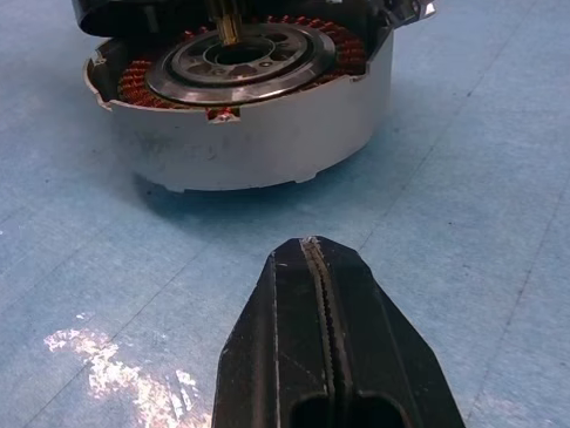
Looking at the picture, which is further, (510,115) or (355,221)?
(510,115)

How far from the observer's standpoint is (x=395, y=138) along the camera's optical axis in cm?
15.5

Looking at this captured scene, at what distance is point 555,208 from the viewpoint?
0.126m

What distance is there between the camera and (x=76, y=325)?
0.373 ft

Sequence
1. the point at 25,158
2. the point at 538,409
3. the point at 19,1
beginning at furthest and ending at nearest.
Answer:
the point at 19,1 > the point at 25,158 > the point at 538,409

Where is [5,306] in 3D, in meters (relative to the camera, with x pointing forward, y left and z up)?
(0.120, 0.075, -0.025)

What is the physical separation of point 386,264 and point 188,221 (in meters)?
0.058

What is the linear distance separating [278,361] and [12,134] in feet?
0.579

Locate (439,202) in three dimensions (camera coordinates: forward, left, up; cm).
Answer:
(13.2, -4.3, 0.3)

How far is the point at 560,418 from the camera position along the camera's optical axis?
90 millimetres

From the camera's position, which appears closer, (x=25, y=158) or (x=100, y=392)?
(x=100, y=392)

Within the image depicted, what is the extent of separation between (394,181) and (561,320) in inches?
2.20

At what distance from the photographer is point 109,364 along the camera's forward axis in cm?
10.6

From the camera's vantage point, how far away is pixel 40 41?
0.257m

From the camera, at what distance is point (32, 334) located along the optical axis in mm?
113

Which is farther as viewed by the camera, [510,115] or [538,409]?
[510,115]

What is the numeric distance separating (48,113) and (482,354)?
0.615 feet

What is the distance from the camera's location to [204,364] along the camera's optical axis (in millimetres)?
104

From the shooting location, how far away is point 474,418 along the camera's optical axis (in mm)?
91

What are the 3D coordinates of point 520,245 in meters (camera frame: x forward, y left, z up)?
(0.119, -0.058, -0.008)

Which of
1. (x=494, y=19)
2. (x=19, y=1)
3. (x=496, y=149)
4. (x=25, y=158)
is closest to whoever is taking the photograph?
(x=496, y=149)

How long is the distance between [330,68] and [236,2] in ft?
0.136

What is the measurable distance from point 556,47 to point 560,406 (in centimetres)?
14.6
